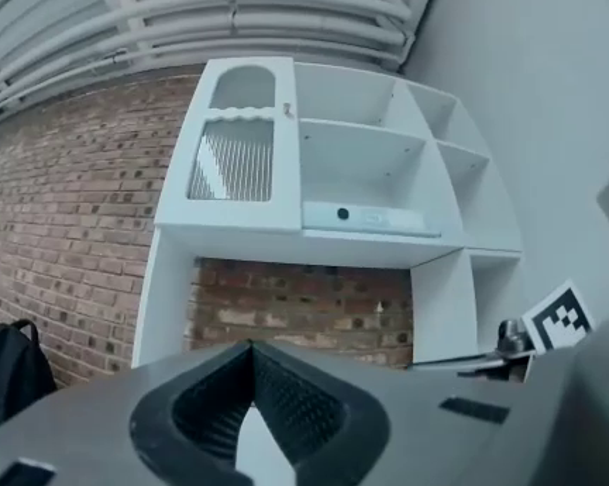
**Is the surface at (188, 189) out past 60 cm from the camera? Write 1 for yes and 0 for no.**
0

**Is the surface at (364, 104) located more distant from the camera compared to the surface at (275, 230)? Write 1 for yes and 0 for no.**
1

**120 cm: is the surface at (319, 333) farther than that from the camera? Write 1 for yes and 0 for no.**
0

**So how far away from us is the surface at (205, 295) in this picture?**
64.7 cm

